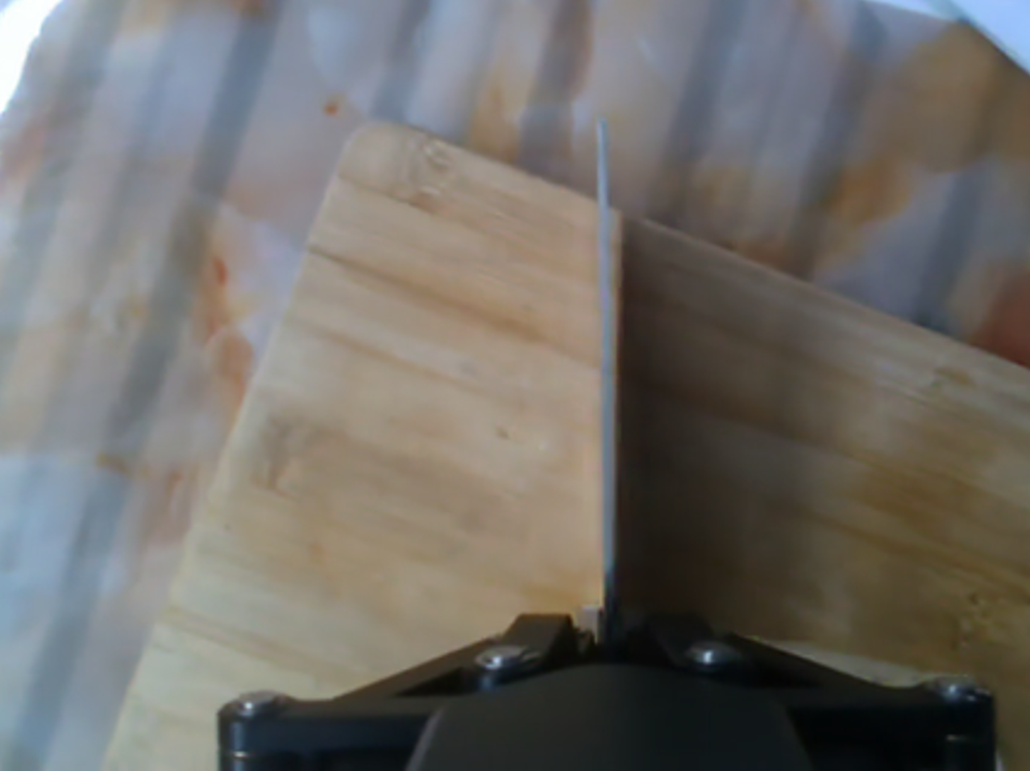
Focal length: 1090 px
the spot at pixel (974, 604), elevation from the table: 1.7 centimeters
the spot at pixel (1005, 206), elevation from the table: 0.0 centimeters
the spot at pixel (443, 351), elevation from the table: 1.6 centimeters
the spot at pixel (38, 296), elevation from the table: 0.0 centimeters
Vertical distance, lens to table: 29.7 centimeters
